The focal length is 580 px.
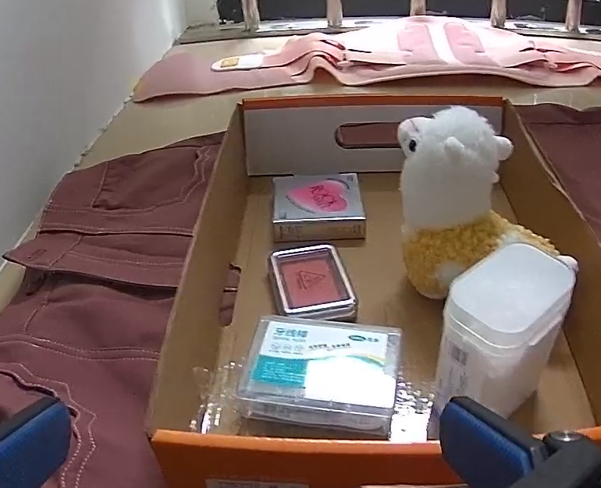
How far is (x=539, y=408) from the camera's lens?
0.986ft

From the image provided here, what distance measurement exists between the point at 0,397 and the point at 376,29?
74.3cm

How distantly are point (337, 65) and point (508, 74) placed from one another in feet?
0.721

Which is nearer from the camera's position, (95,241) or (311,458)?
(311,458)

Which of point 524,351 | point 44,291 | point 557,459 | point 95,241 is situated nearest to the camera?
point 557,459

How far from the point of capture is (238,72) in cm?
75.9

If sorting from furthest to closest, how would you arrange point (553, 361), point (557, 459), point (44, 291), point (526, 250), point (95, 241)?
point (95, 241), point (44, 291), point (553, 361), point (526, 250), point (557, 459)

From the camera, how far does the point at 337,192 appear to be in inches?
17.81

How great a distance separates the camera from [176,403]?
0.263m

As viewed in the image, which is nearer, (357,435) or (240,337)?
(357,435)

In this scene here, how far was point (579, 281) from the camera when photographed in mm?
325

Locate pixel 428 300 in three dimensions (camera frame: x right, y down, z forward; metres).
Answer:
(0.083, 0.036, 0.375)

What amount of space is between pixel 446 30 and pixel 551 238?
1.788ft

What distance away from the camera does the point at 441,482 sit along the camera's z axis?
0.716ft

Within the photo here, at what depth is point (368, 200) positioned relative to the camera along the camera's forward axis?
473 millimetres

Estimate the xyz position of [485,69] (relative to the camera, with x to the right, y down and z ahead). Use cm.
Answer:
(23.0, -21.4, 67.5)

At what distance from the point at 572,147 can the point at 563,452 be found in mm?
513

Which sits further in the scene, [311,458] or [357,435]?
[357,435]

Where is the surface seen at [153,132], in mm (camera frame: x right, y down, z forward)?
(-164, -126, 635)

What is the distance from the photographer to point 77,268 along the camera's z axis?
0.398 m

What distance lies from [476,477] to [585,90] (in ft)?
2.239

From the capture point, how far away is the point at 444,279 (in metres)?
0.351

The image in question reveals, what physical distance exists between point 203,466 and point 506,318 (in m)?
0.143
